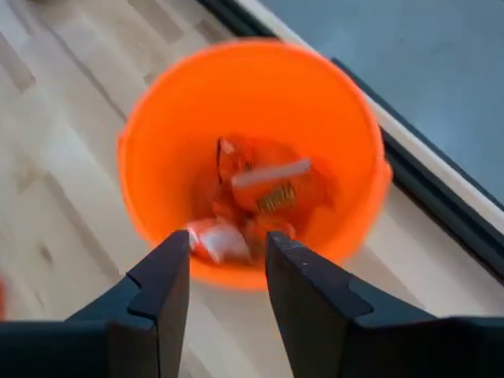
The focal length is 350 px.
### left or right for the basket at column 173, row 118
left

